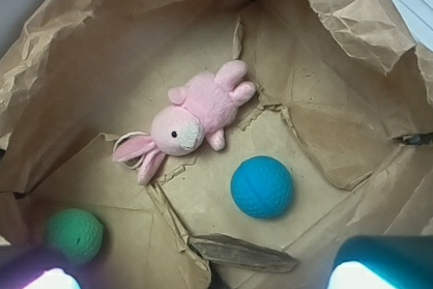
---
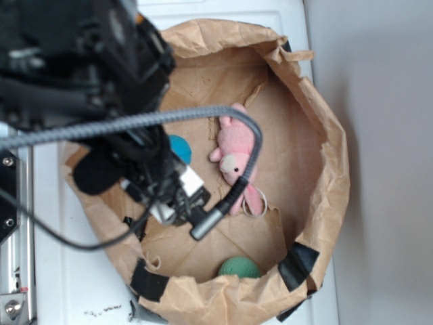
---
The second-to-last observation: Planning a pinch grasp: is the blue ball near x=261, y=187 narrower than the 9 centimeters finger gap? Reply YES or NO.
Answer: YES
